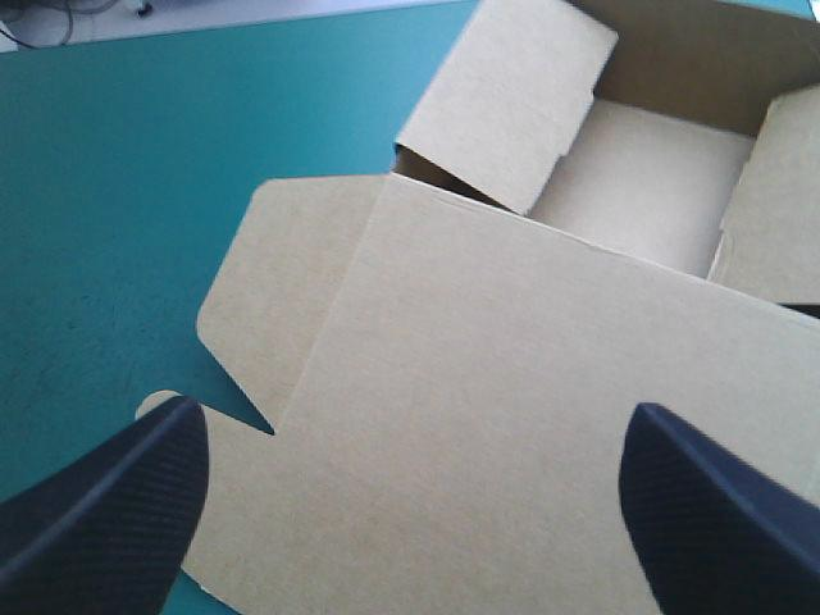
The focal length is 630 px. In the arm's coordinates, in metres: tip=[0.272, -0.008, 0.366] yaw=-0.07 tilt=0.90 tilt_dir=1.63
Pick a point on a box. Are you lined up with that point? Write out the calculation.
Box: pixel (449, 355)
Going straight down, the gripper lands at: (480, 581)
Offset right in the image ≈ -0.012 m
Offset up in the image ≈ 0.118 m
Image right, in the arm's axes = (cos(yaw), sin(yaw)) = (cos(-0.07), sin(-0.07)) = (0.998, -0.070)
Image up, in the arm's axes = (-sin(yaw), cos(yaw)) = (0.070, 0.998)
Move = offset right × image right + offset up × image up = -0.012 × (0.998, -0.070) + 0.118 × (0.070, 0.998) = (-0.004, 0.119) m
Target = tip + move = (0.272, -0.008) + (-0.004, 0.119) = (0.268, 0.111) m
Length of the move = √((-0.004)² + 0.119²) = 0.119 m
Lined up (within 0.02 m)? 0.119 ≥ 0.02, so no
